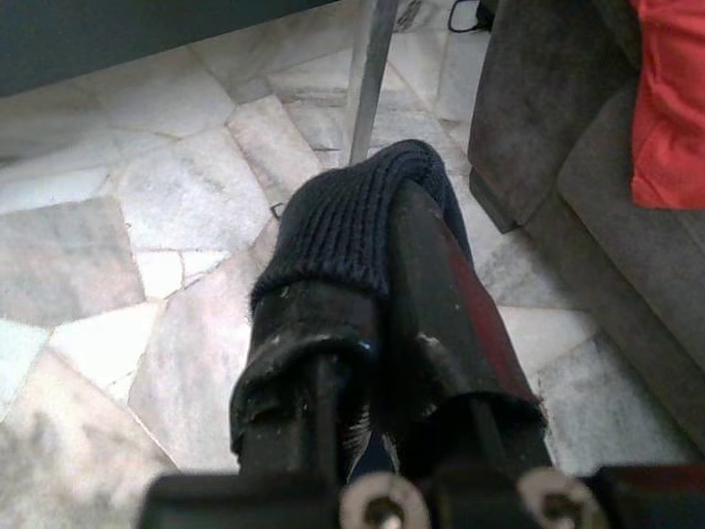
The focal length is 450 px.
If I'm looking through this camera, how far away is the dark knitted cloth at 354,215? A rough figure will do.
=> 67 millimetres
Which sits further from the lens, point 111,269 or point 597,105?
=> point 111,269
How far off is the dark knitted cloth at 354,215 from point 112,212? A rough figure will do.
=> 892 millimetres
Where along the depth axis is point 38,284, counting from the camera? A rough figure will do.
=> 774 millimetres
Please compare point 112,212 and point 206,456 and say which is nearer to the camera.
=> point 206,456
